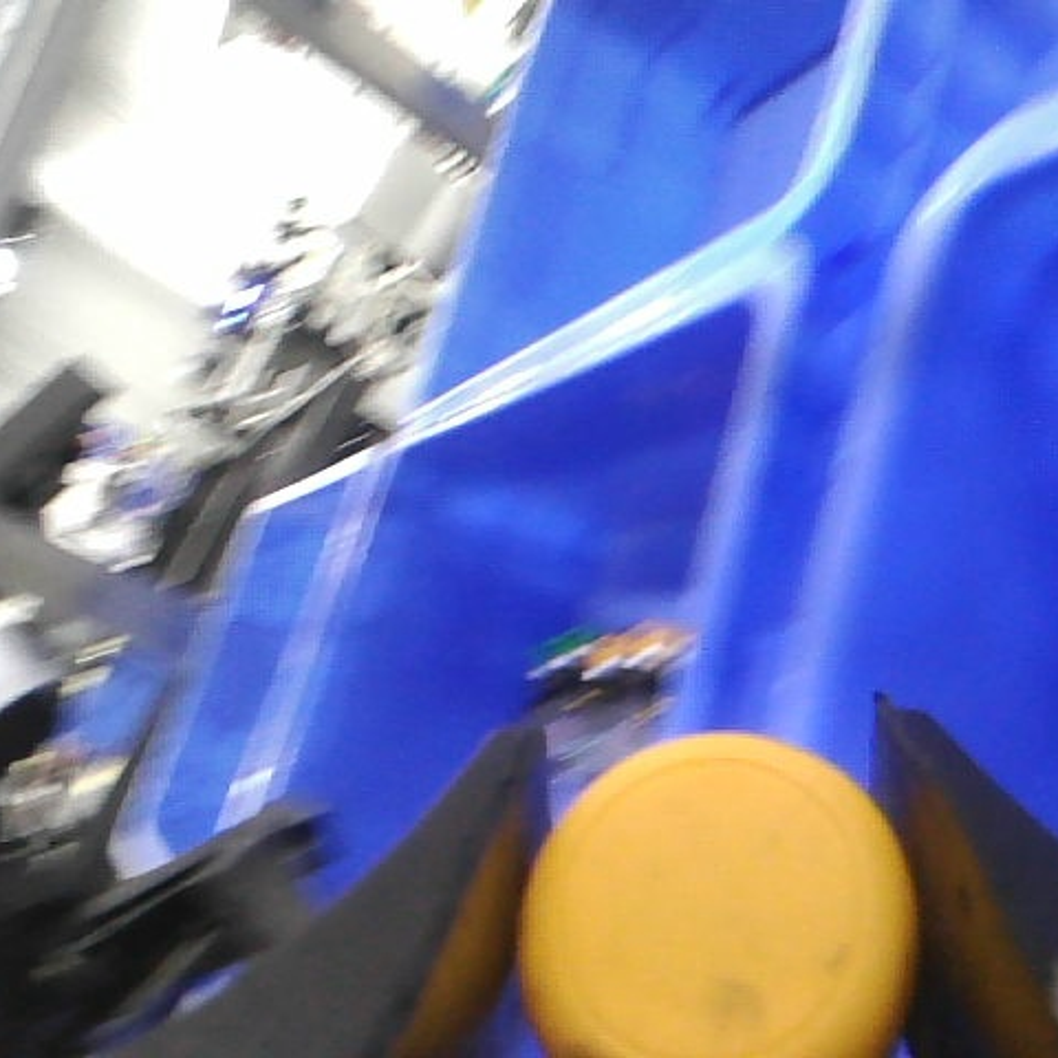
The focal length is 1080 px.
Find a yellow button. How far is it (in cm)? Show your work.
Pixel: (719, 902)
Opposite edges: (527, 895), (913, 895)
Size in pixels = 913 - 527 = 386 px
Real size ≈ 3.4 cm
Depth = focal length · real size / size in pixels = 1080 · 3.4 / 386 = 9.5 cm
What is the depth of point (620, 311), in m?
0.421
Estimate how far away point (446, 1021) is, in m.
0.076
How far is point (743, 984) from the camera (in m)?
0.089
